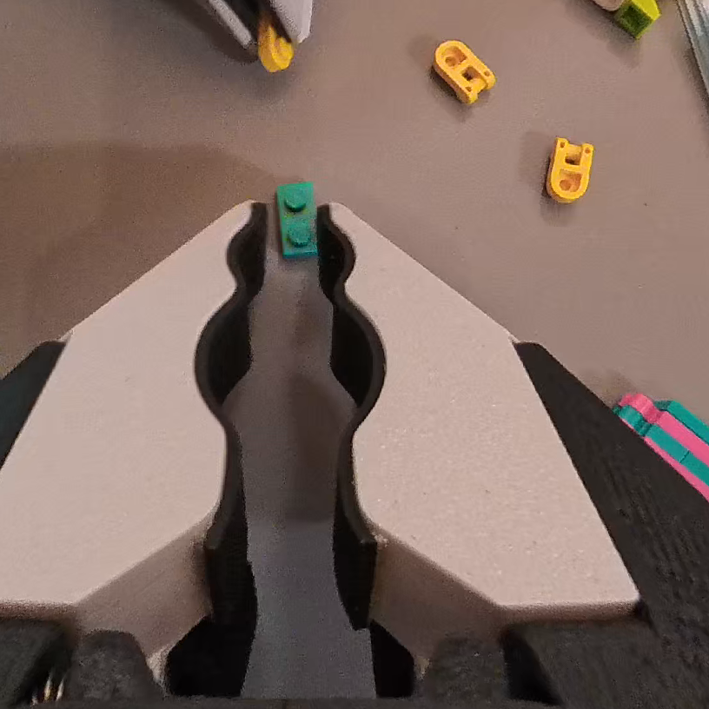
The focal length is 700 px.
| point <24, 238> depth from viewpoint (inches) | 6 |
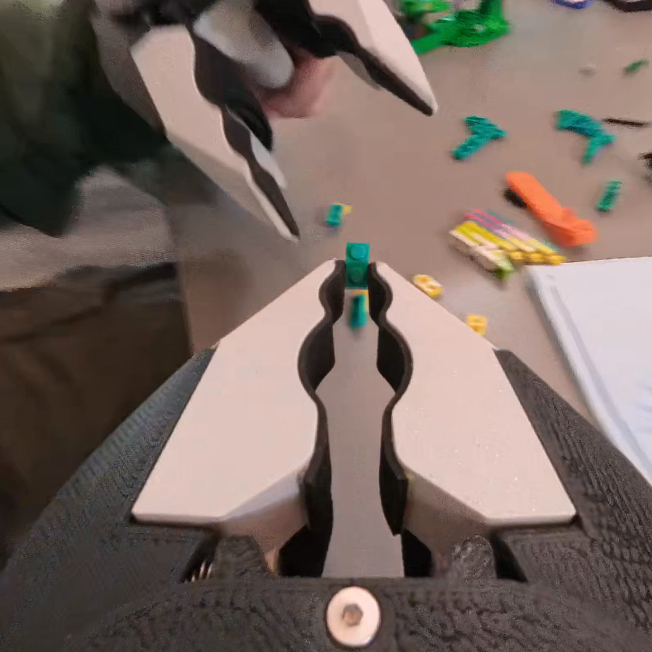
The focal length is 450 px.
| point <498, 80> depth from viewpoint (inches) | 15 |
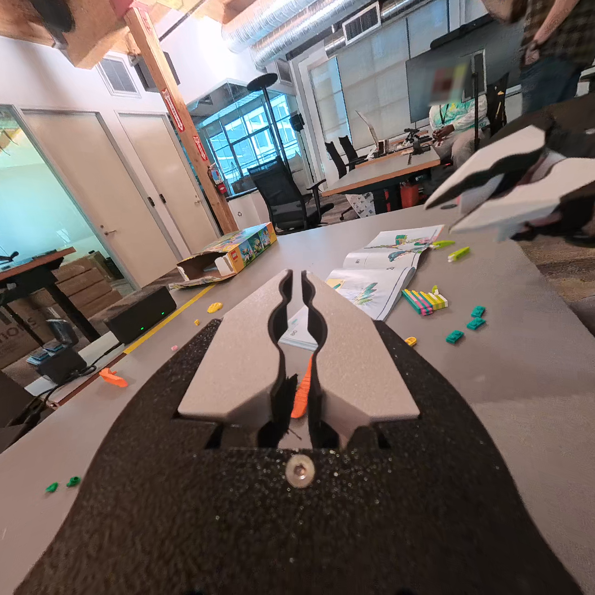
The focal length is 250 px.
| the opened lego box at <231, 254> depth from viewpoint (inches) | 25 |
